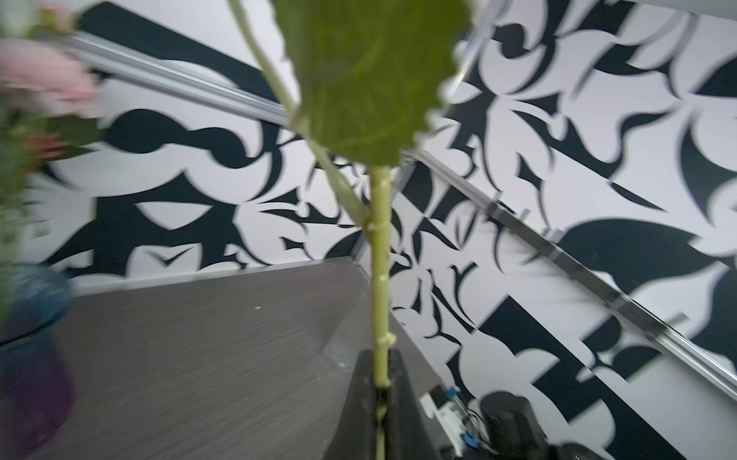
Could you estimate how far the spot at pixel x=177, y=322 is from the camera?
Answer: Approximately 51.1 centimetres
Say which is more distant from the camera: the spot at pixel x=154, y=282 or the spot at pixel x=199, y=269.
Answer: The spot at pixel x=199, y=269
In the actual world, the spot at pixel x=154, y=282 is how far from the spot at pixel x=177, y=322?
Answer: Approximately 11.2 centimetres
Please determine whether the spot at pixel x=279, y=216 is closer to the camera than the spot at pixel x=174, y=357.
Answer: Nope
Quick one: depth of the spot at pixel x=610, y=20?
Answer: Approximately 57.0 centimetres
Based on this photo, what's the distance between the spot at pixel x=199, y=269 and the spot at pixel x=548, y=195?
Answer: Approximately 88.2 centimetres
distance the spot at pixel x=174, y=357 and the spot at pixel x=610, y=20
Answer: Approximately 110.4 centimetres
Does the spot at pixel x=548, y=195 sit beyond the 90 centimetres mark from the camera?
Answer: Nope
